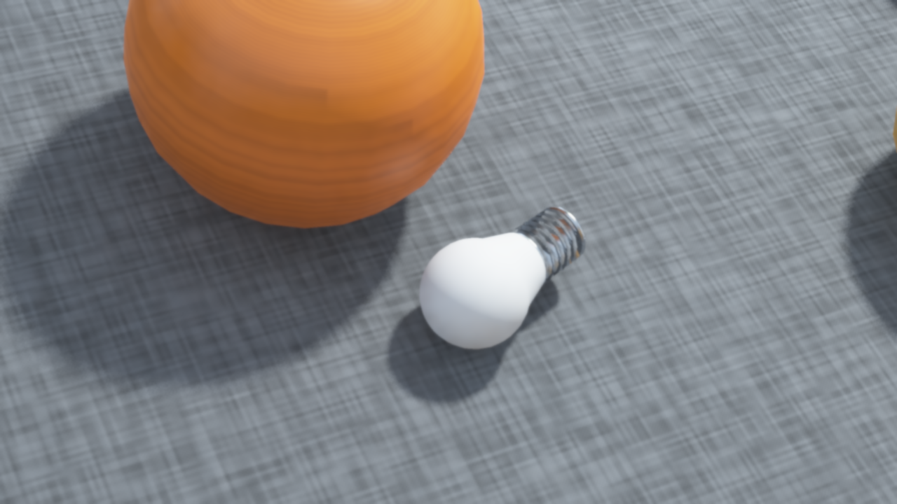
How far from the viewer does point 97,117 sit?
15.97 inches

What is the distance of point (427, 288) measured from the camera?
1.218 feet

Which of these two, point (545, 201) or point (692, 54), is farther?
point (692, 54)

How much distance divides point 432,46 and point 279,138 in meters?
0.04

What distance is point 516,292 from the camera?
1.211ft

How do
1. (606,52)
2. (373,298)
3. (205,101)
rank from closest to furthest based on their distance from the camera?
(205,101) → (373,298) → (606,52)

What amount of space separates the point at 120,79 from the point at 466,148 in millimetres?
85

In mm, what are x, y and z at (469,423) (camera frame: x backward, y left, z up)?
(-371, -4, -37)

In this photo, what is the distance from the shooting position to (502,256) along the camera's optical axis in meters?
0.37

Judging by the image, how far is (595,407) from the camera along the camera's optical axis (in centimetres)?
37.9

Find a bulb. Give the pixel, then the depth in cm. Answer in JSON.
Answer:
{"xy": [496, 278], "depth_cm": 36.7}

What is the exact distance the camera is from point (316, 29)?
0.34 m

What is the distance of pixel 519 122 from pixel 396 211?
0.04 m

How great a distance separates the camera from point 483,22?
0.45 meters

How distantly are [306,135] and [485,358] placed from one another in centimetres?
7.0

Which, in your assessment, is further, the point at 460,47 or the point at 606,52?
the point at 606,52

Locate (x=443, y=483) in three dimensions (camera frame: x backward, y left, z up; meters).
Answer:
(-0.361, 0.001, -0.049)

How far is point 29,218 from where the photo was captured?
1.261 ft
